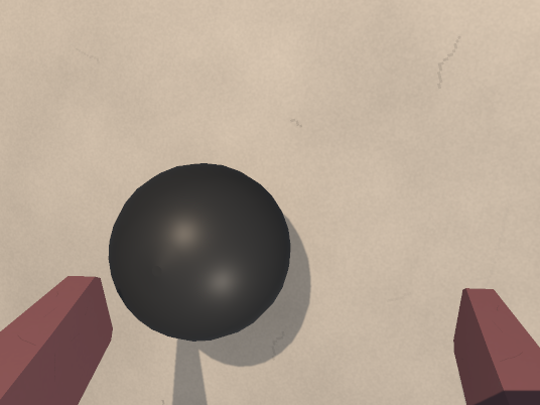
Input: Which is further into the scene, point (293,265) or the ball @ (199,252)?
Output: Point (293,265).
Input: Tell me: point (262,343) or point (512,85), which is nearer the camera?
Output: Point (512,85).
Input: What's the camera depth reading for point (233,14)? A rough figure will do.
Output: Approx. 13 centimetres.
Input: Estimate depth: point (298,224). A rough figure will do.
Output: Approx. 13 centimetres.
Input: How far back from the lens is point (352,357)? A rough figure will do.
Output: Approx. 13 centimetres.
